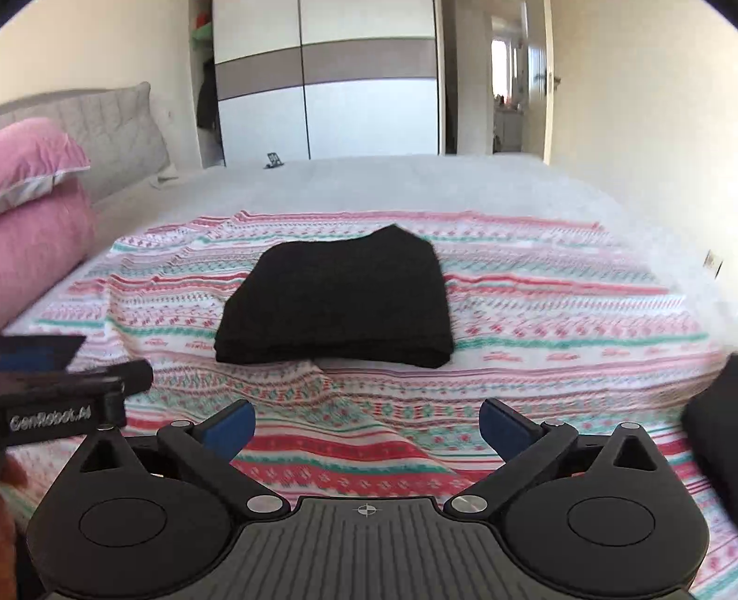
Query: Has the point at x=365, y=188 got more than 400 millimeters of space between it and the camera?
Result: yes
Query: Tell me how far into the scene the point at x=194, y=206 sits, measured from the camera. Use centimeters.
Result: The depth is 95.4 centimeters.
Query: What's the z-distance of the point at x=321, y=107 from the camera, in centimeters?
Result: Its depth is about 200.5 centimeters.
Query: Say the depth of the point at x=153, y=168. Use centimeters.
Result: 148.4 centimeters, roughly.
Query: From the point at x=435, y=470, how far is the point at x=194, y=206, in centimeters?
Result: I get 102.9 centimeters.
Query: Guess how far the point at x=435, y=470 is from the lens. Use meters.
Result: 0.209 meters, roughly.
